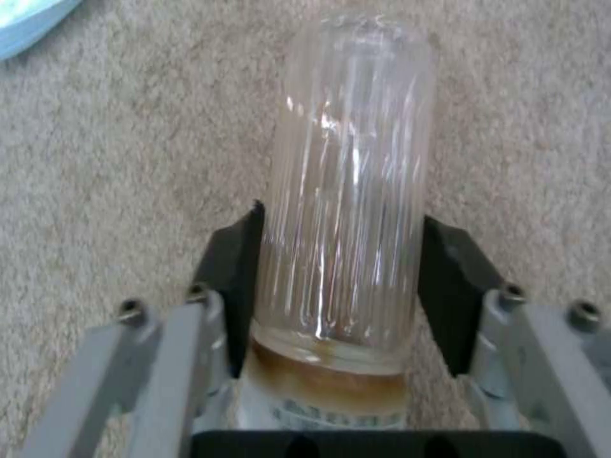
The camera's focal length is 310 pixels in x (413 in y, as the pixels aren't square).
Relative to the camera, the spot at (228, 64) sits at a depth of 5.8 in.
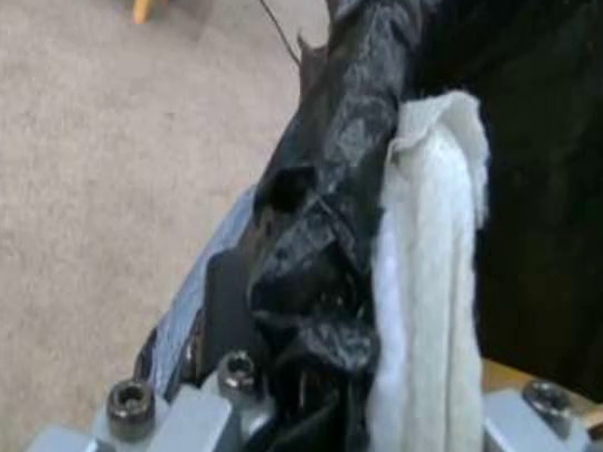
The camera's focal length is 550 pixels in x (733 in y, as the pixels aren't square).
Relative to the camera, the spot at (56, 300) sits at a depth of 27.0 in.
